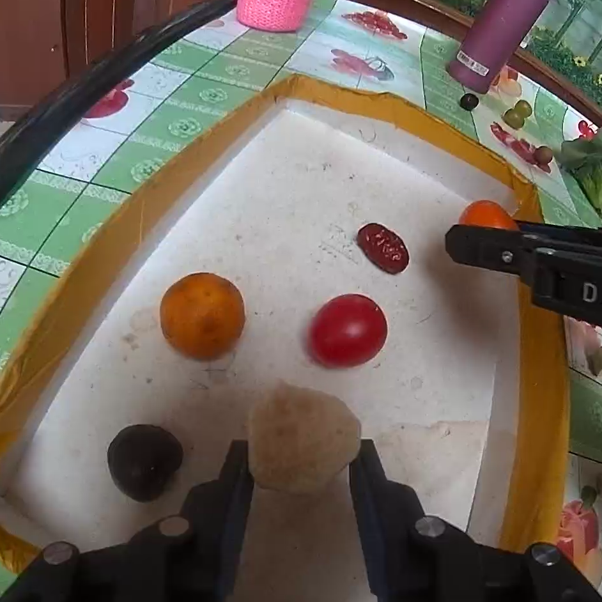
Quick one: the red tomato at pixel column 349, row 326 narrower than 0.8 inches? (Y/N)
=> N.
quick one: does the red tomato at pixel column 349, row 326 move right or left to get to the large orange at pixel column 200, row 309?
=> left
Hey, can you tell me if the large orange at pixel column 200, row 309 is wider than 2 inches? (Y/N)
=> N.
